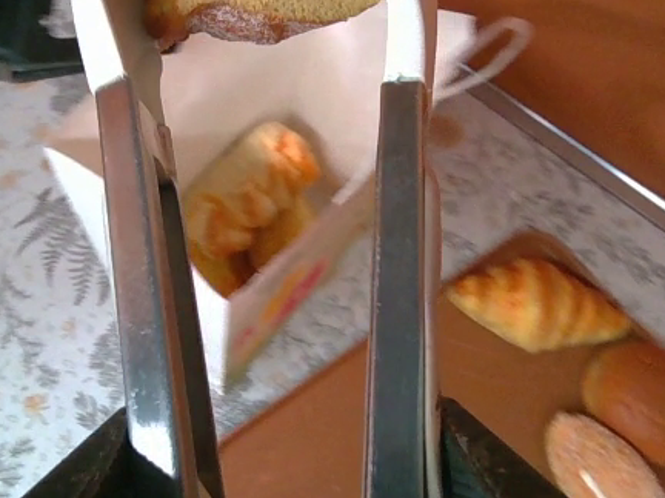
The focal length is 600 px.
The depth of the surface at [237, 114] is 399mm.
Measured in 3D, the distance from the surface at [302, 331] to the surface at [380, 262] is 433mm.
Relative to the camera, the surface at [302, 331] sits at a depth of 513mm.
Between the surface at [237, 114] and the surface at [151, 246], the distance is 328mm.
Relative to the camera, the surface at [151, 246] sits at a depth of 86mm.
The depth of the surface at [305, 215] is 463mm.
